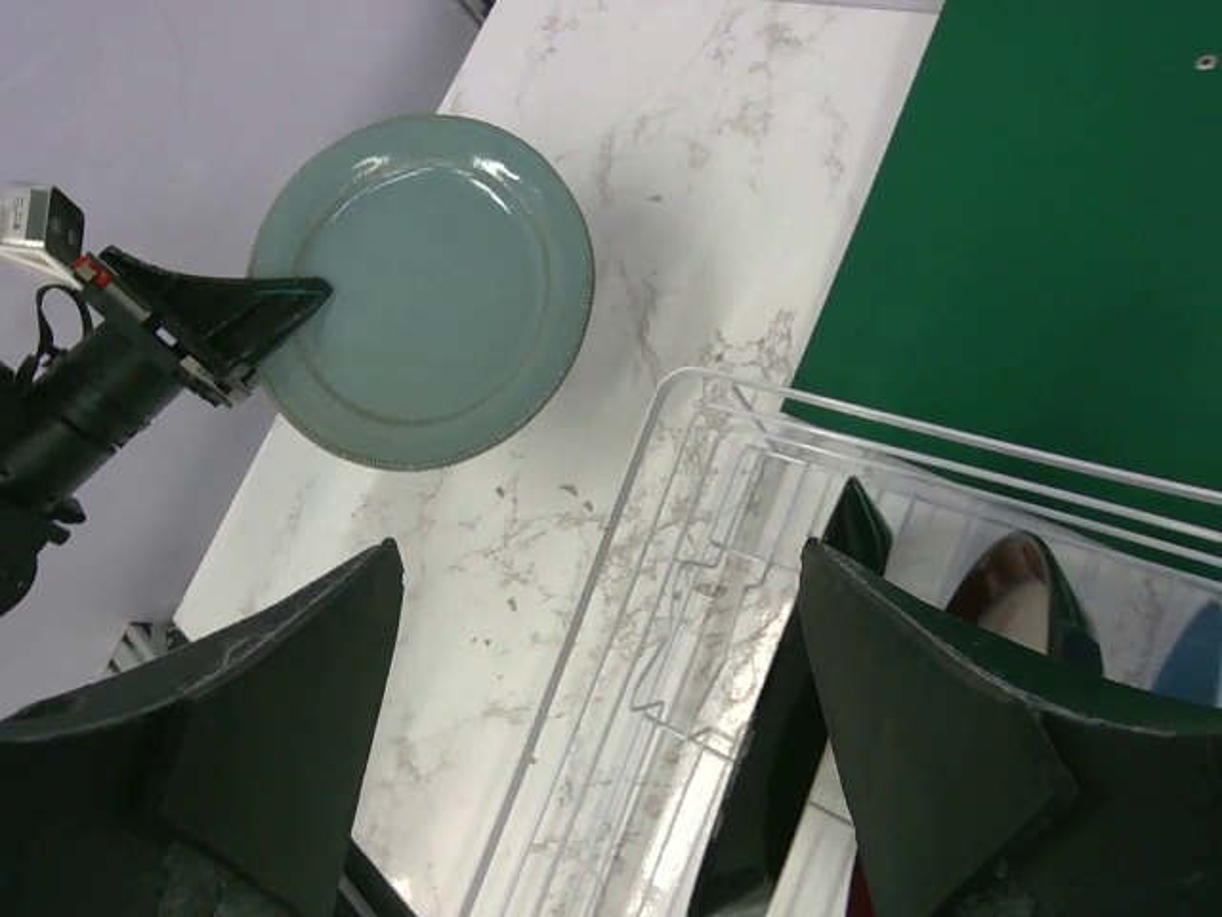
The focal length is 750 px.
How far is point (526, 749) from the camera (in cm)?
49.8
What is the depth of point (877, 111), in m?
0.49
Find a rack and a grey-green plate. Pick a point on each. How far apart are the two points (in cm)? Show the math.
Rack: pixel (604, 820), depth ~ 46.1 cm
Grey-green plate: pixel (447, 237), depth ~ 45.6 cm
Offset across the image ~ 37.2 cm
Depth offset = 46.1 - 45.6 = 0.5 cm
Distance = sqrt(offset across the image**2 + depth offset**2) = sqrt(37.2**2 + 0.5**2) = 37.2 cm
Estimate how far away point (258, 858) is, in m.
0.09
